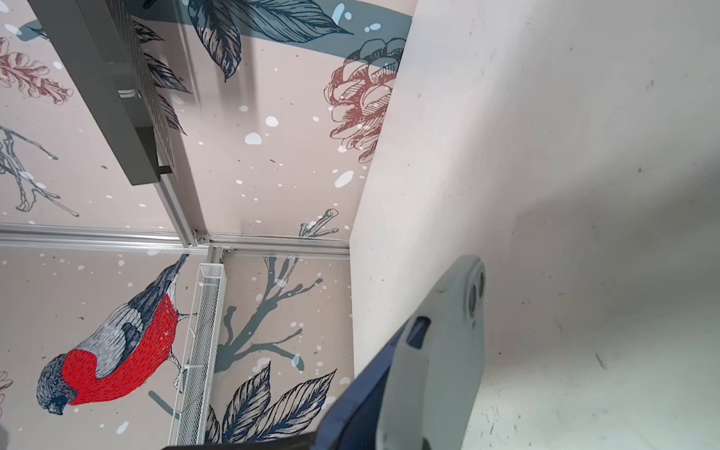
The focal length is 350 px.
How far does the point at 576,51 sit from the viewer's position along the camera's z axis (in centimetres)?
19.6

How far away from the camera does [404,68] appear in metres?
0.547

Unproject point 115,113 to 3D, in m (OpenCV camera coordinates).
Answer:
(-0.285, -0.121, 0.466)

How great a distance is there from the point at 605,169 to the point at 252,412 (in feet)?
2.858

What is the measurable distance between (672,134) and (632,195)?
2.8 cm

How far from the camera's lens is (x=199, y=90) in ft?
2.147

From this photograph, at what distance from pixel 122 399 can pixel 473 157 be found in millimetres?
890

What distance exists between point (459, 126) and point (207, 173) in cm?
63.2

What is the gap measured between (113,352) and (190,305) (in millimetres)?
173

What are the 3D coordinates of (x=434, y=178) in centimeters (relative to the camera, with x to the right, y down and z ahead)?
(8.5, -4.8, 40.0)

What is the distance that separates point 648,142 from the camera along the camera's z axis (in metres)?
0.148

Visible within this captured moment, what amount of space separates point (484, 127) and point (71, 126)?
29.44 inches

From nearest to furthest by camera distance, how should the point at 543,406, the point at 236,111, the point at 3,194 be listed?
the point at 543,406
the point at 236,111
the point at 3,194

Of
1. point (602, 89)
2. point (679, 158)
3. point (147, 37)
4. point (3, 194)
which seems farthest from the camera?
point (3, 194)

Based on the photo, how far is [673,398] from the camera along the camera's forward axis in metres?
0.126

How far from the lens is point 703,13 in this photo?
130mm

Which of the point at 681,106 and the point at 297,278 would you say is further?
the point at 297,278

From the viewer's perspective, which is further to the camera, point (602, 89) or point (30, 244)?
point (30, 244)

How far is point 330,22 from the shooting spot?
55.4 cm

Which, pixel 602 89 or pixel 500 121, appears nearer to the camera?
pixel 602 89

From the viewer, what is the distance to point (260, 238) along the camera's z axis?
1014 mm

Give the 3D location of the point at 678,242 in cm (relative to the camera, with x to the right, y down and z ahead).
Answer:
(12.9, 0.6, 13.0)

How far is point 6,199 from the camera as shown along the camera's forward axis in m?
0.860
